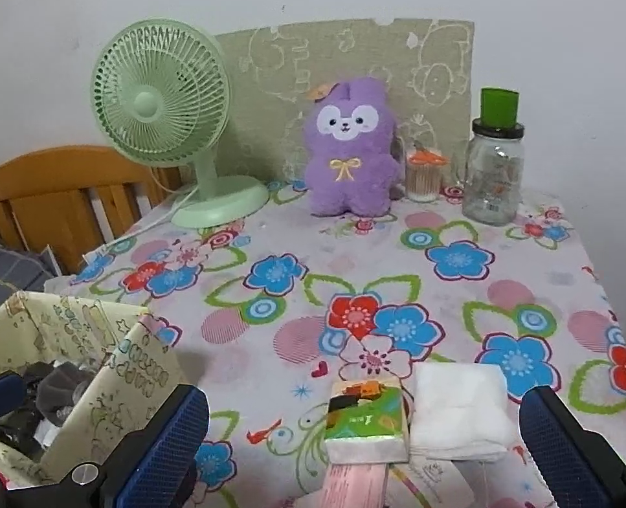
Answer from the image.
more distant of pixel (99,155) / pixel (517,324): pixel (99,155)
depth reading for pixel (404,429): 24cm
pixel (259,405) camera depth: 31cm
